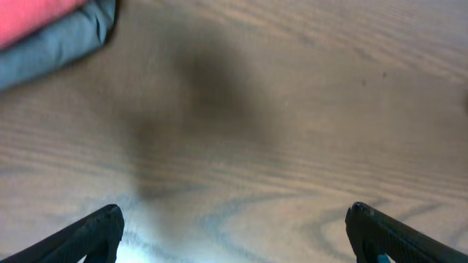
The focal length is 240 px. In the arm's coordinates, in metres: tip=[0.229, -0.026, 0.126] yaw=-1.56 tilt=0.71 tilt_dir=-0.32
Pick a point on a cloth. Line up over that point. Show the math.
Cloth: pixel (72, 36)
Spot straight below the gripper: (195, 196)
Error right in the picture ≈ -0.107 m
Error up in the picture ≈ 0.122 m
Picture right, in the arm's axes = (cos(yaw), sin(yaw)) = (cos(-1.56), sin(-1.56)) = (0.011, -1.000)
Picture up, in the arm's axes = (-sin(yaw), cos(yaw)) = (1.000, 0.011)
Move = error right × picture right + error up × picture up = -0.107 × (0.011, -1.000) + 0.122 × (1.000, 0.011) = (0.121, 0.108) m
Target = tip + move = (0.229, -0.026) + (0.121, 0.108) = (0.350, 0.082) m
Distance to move = √(0.121² + 0.108²) = 0.162 m
Lined up before the move (within 0.02 m)? 0.162 ≥ 0.02, so no
